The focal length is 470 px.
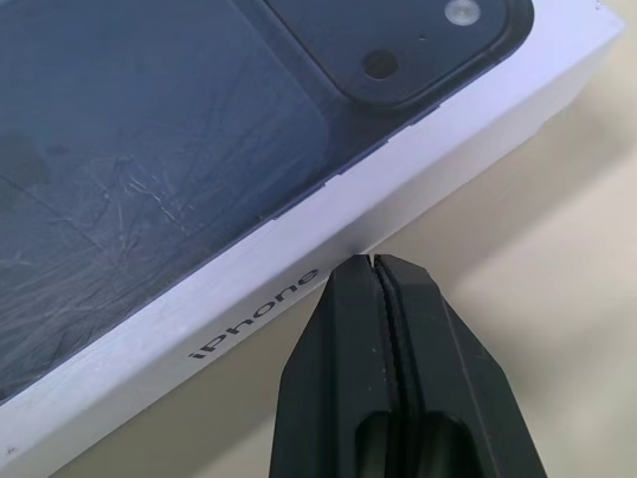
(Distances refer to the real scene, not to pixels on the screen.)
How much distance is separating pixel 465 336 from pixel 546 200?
64 millimetres

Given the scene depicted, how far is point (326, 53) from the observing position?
0.287 feet

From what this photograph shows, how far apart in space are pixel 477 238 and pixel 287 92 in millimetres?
60

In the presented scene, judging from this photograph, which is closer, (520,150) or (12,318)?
(12,318)

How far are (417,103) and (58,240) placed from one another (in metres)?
0.070

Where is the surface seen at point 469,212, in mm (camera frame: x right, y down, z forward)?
(38, -7, 117)

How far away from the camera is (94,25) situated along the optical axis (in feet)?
0.313

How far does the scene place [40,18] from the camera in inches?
3.83

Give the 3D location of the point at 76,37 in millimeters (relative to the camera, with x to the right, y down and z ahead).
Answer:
(-49, -41, 95)

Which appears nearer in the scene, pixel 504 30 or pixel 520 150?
pixel 504 30

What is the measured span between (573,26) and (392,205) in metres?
0.048

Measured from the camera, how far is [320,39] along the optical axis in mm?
88

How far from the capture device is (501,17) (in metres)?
0.086

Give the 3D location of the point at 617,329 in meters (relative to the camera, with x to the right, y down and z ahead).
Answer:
(0.070, 0.021, 0.107)

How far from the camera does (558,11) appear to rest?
0.086m

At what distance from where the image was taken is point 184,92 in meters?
0.090

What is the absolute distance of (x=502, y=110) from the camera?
83mm

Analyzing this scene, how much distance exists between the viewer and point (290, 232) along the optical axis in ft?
0.271

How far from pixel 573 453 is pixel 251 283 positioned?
0.268 ft

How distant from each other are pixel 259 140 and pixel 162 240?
25 mm
